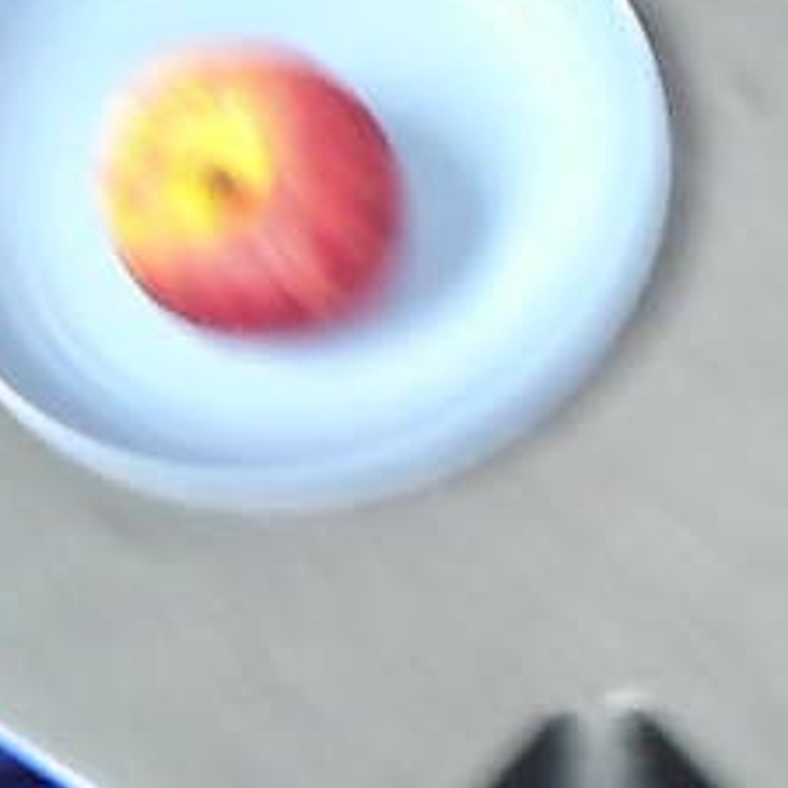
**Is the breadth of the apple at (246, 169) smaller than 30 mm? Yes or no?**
No.

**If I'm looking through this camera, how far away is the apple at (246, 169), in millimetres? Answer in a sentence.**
The apple at (246, 169) has a depth from the camera of 370 mm.

